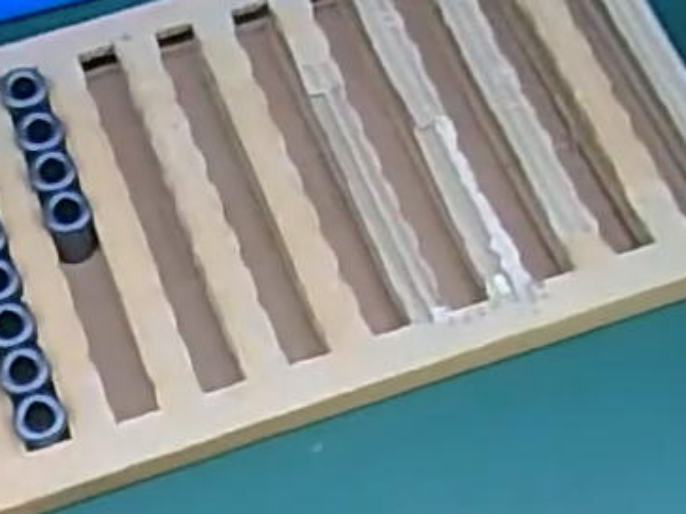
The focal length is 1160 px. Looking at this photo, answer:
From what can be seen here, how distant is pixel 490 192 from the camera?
452 mm

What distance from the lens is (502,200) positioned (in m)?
0.451

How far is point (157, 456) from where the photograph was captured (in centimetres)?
38.1

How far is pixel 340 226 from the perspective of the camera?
0.442 m

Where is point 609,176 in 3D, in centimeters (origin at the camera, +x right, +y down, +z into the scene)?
(9.6, -2.9, 44.5)

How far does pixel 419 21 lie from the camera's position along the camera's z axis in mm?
468

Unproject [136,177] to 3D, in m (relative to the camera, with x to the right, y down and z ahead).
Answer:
(-0.079, -0.030, 0.434)

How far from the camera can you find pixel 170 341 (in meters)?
0.394

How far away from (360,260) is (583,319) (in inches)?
3.20

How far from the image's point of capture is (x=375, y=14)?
46.0 centimetres

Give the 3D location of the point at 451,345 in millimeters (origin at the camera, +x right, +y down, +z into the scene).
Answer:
(37, 31, 410)

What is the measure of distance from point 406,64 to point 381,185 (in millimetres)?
49

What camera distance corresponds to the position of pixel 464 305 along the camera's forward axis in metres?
0.423

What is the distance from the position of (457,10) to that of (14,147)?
0.589 ft

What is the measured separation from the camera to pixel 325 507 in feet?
1.301
